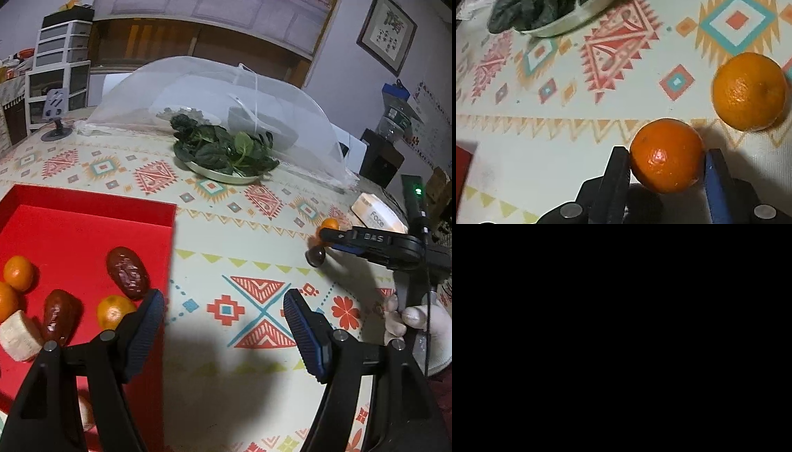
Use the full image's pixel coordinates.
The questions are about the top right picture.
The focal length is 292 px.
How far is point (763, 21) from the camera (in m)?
0.172
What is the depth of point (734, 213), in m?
0.076
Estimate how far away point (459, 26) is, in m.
0.455
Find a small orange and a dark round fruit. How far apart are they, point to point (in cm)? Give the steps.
Small orange: at (667, 155), depth ≈ 10.7 cm
Dark round fruit: at (642, 215), depth ≈ 11.7 cm
Difference in the image plane ≈ 3.2 cm
Depth difference = 11.7 - 10.7 = 1.0 cm
Straight-line distance = sqrt(difference in the image plane^2 + depth difference^2) = sqrt(3.2^2 + 1.0^2) = 3.4 cm
